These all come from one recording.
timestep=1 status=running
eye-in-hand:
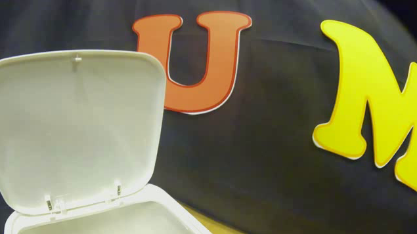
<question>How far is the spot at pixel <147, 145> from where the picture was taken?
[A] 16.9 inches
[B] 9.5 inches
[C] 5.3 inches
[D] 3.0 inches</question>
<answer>[B] 9.5 inches</answer>
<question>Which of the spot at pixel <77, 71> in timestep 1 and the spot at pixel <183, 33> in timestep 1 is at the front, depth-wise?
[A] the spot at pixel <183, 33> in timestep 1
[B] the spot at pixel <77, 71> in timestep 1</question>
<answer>[B] the spot at pixel <77, 71> in timestep 1</answer>
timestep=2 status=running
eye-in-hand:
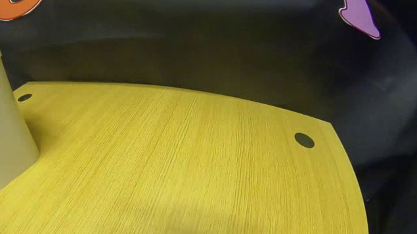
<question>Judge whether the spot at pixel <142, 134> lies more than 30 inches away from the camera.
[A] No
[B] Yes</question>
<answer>[A] No</answer>
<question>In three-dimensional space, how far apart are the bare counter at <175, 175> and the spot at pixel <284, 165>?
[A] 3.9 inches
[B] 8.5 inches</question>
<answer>[B] 8.5 inches</answer>
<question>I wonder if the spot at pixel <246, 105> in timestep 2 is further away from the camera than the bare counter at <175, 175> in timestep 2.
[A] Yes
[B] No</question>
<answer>[A] Yes</answer>
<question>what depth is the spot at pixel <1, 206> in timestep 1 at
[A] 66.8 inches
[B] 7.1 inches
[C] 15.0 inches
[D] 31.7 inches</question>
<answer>[C] 15.0 inches</answer>
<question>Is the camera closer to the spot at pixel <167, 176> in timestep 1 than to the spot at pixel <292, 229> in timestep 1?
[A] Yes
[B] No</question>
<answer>[B] No</answer>
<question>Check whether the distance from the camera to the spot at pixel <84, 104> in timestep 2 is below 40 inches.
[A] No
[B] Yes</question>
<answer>[B] Yes</answer>
